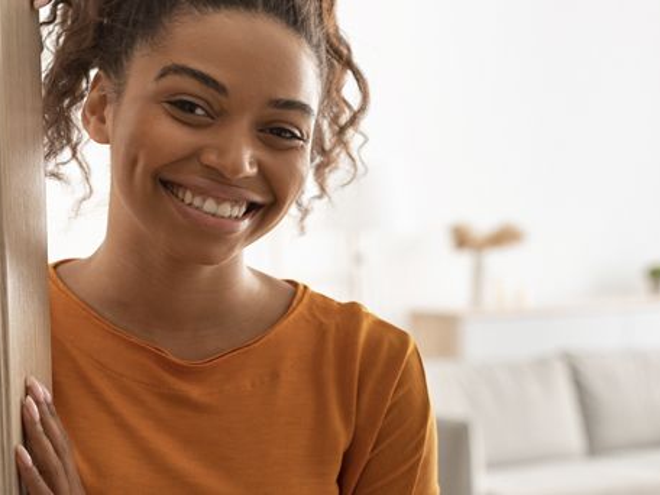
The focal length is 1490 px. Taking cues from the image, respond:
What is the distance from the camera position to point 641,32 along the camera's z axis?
654cm

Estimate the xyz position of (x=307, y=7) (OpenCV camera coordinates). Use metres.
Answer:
(-0.02, -0.22, 1.35)

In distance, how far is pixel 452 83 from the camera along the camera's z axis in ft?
19.3

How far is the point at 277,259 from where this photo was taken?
5.34m

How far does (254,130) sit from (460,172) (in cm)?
472

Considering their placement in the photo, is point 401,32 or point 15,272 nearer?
point 15,272

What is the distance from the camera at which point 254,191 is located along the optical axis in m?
1.28

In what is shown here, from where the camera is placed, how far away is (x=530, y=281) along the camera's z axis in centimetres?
626

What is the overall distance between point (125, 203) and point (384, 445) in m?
0.35

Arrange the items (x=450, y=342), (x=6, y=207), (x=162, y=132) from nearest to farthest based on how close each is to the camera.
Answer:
(x=6, y=207), (x=162, y=132), (x=450, y=342)

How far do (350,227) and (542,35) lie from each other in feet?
5.21

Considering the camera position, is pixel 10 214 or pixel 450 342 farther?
pixel 450 342

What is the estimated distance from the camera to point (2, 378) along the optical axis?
103cm

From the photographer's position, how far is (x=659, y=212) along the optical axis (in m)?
6.76

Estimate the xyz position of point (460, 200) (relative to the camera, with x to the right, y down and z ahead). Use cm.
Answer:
(53, -19, 596)

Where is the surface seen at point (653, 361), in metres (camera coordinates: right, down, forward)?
(1.21, 0.42, 5.47)

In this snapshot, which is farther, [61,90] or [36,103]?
[61,90]

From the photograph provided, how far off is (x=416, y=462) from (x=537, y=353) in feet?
14.4

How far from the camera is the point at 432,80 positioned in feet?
19.1

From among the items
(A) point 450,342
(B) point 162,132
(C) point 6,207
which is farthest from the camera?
(A) point 450,342

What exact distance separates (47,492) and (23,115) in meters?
0.28

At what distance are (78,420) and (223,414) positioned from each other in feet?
0.44

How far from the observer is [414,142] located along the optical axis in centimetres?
577
